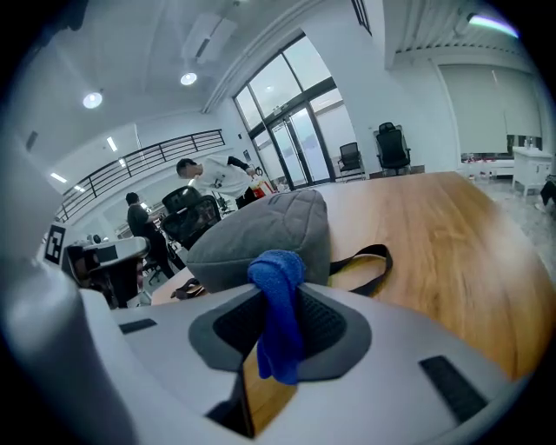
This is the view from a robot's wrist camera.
Query: What is the depth value of point (310, 96), in meters? Number only.
Result: 2.85
Query: Who is nearer to the camera, point (255, 302) or point (348, 156)?
Result: point (255, 302)
Query: Quick check: how far is point (348, 156) from point (255, 302), in meters? Number only.
Result: 3.79
Query: Guess how far point (191, 142) is from the lens. Report lengths in meters. Number only.
Result: 4.27
